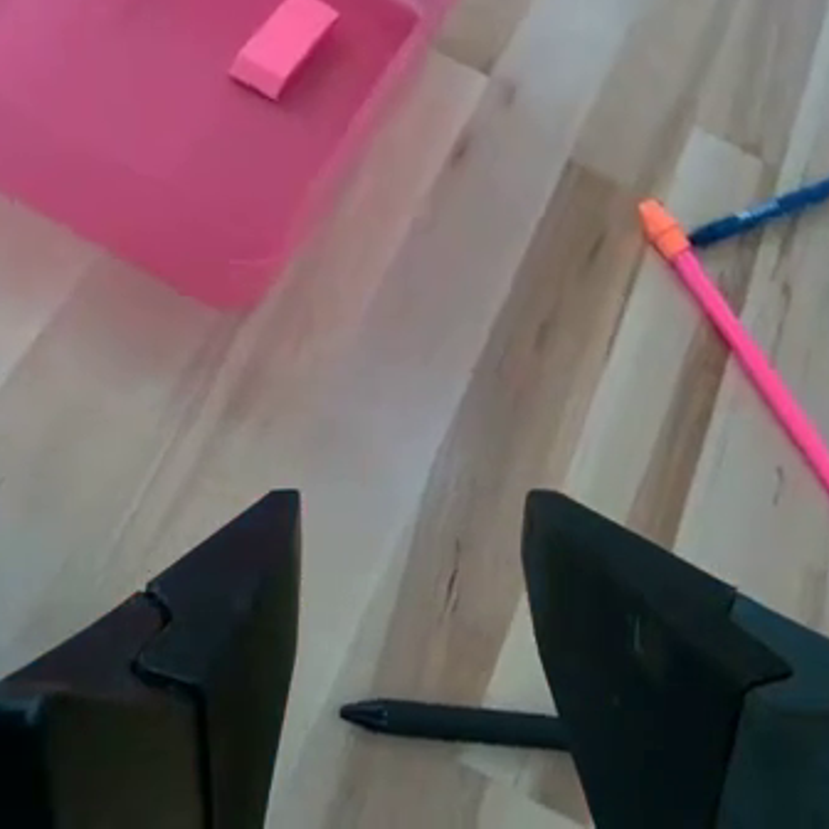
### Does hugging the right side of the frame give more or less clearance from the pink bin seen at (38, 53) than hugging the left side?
More

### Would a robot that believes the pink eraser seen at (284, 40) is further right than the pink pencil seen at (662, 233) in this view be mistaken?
Yes

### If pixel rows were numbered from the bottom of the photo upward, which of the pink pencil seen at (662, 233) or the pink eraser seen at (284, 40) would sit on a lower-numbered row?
The pink pencil

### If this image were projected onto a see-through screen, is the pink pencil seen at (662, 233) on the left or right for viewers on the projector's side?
Right

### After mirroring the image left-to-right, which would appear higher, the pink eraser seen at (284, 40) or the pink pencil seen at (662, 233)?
The pink eraser

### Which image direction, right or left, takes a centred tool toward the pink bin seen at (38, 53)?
Left

